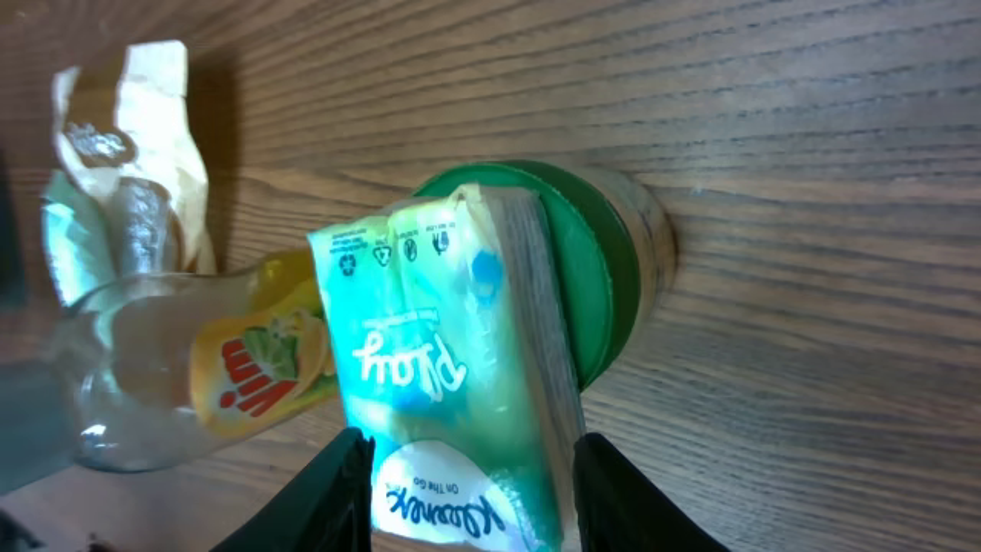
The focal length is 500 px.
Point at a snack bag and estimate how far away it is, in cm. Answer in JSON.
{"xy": [434, 270], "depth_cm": 9.6}
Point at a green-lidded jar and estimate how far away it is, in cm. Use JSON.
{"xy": [607, 221], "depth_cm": 11.6}
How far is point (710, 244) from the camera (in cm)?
17.3
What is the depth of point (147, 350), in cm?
13.6
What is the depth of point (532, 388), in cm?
9.5
